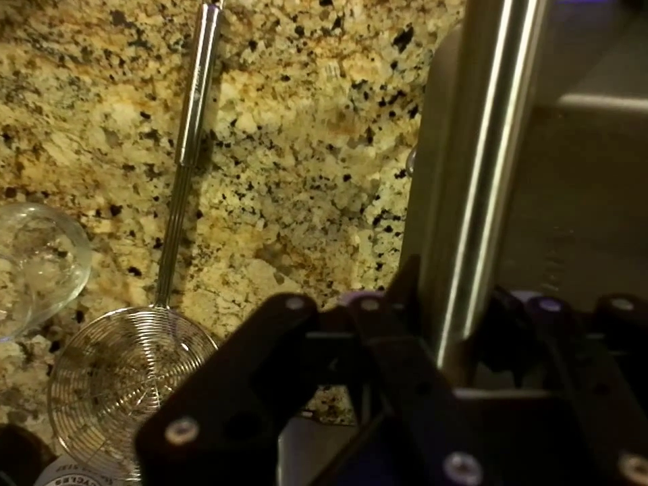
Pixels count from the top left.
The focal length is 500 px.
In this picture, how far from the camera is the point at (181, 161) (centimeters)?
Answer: 38.3
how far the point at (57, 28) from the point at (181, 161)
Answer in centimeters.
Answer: 12.9
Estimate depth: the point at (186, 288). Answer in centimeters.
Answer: 43.5
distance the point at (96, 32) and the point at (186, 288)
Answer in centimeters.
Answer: 21.1
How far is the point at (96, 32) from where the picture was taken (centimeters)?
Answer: 37.4
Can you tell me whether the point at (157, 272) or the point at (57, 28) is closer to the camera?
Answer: point at (57, 28)
